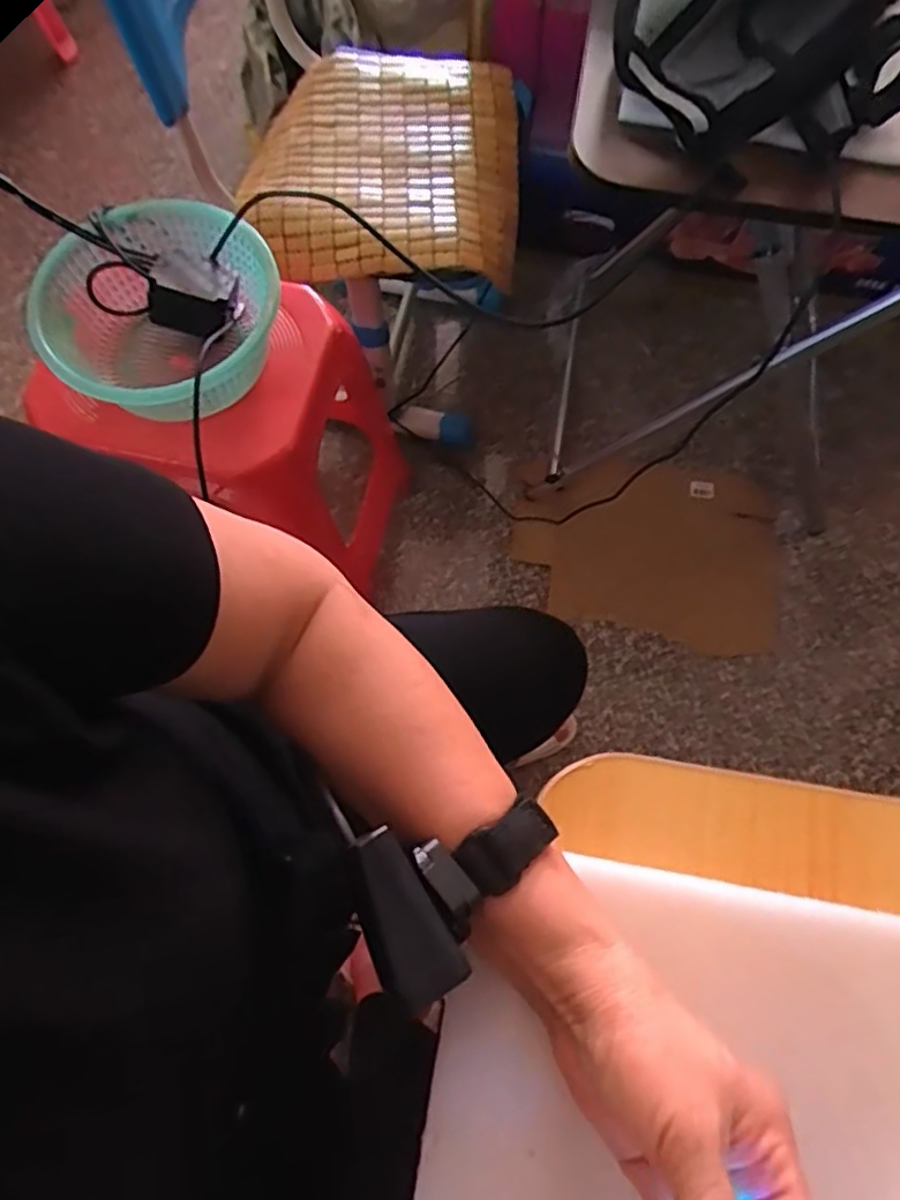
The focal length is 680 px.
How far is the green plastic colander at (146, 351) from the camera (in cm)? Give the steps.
Endpoints: (25, 306), (279, 306)
Real span ≈ 27.2 cm
Span in pixels = 279 − 25 = 254 px
Depth = focal length × real span / span in pixels = 680 × 27.2 / 254 = 72.8 cm
